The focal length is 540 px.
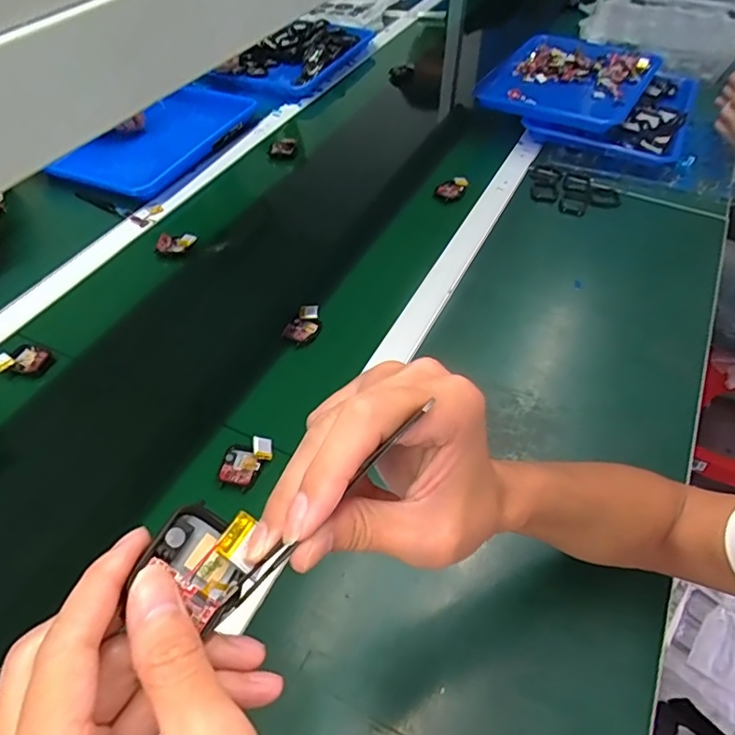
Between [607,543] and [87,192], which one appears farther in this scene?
[87,192]

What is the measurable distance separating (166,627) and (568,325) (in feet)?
1.900

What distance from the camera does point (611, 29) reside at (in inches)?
49.45

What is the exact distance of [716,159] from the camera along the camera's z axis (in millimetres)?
855

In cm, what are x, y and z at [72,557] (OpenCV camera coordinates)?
(-29.9, 19.2, 54.8)

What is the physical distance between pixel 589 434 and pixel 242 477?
0.349 metres

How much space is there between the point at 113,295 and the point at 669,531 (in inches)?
25.56

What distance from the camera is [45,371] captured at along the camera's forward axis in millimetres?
614

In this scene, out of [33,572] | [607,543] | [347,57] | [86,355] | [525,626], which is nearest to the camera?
[607,543]

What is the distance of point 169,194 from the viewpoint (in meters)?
0.825

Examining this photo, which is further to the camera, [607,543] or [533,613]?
[533,613]

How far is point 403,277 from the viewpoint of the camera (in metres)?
0.942

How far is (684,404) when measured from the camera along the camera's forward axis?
1.913 ft

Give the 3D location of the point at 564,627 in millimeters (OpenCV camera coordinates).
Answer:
(161, 212, 441)

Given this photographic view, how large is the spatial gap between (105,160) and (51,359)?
1.494 ft

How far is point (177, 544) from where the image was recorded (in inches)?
8.19

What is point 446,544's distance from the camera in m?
0.215

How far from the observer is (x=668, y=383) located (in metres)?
0.602

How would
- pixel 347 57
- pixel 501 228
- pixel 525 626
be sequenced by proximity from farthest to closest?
pixel 347 57 → pixel 501 228 → pixel 525 626

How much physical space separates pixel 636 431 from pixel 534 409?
105 mm

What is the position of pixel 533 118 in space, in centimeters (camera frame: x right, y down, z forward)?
(26.8, -40.0, 87.2)

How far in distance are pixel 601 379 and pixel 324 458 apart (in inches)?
19.40

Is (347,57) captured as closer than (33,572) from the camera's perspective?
No
